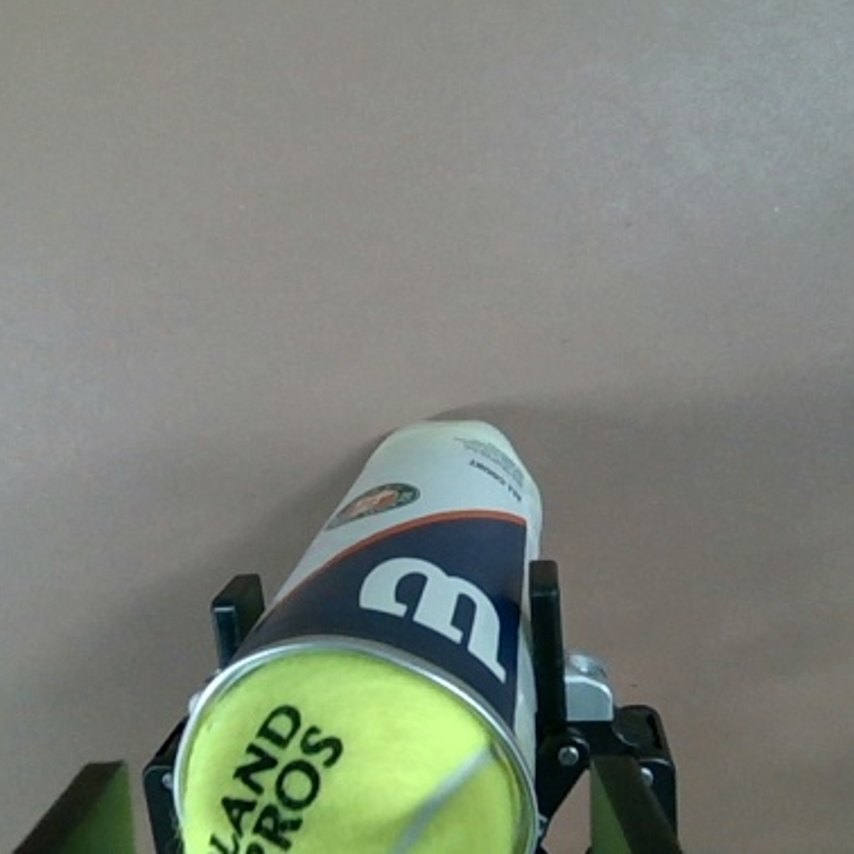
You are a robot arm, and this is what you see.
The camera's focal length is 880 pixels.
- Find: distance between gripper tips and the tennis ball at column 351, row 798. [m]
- 0.015 m
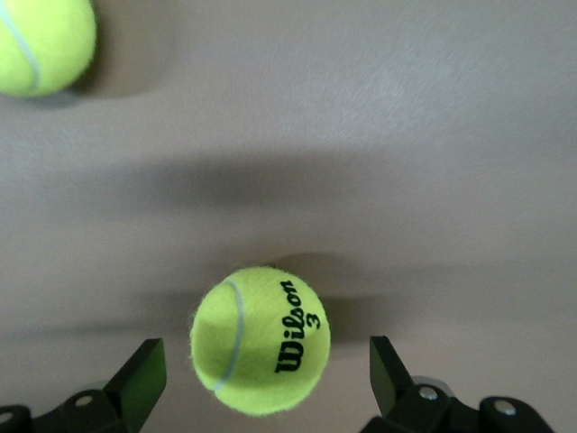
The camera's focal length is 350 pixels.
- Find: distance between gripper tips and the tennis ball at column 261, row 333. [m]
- 0.021 m
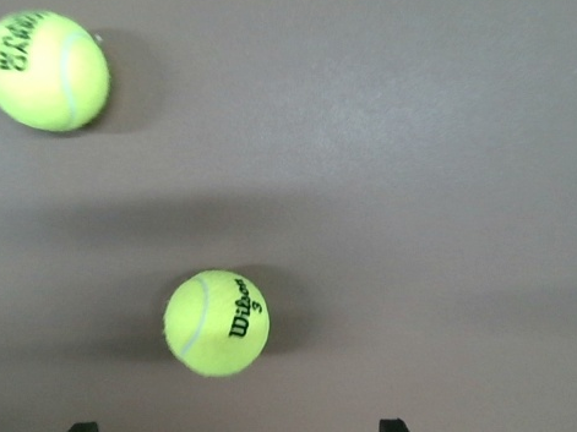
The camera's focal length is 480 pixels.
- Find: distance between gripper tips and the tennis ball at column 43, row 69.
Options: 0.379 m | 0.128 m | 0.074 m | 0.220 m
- 0.220 m
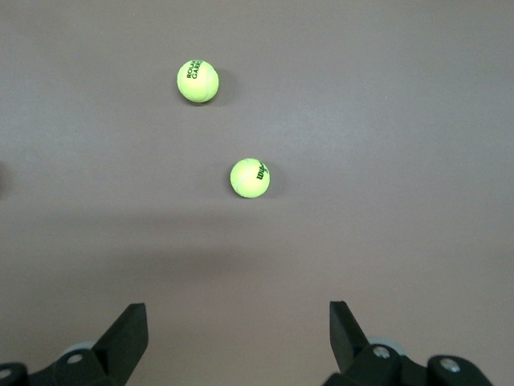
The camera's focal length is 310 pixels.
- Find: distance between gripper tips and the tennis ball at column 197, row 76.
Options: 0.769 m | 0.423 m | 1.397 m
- 0.423 m
